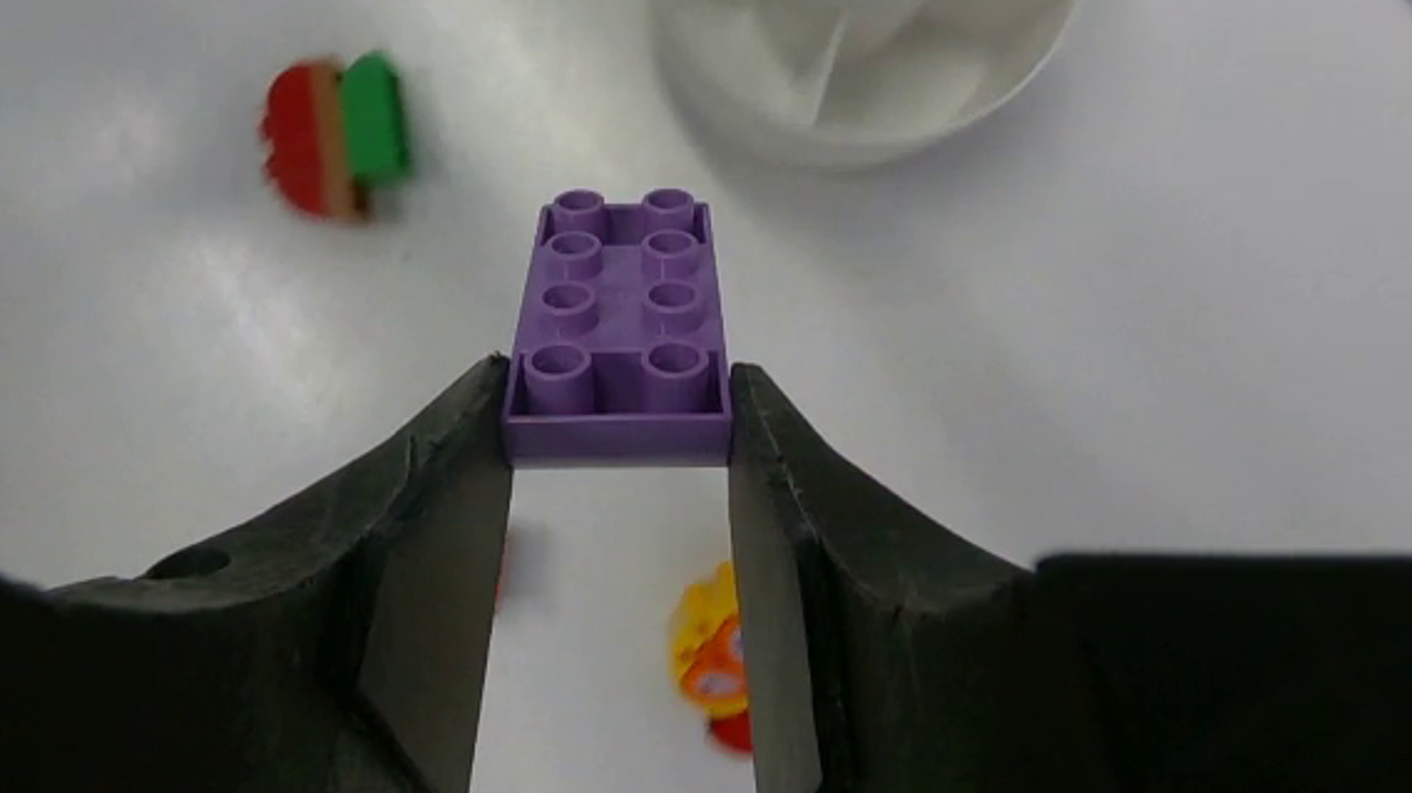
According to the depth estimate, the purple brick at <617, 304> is 15.4 cm from the camera.
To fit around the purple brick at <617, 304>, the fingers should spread 3.1 cm.
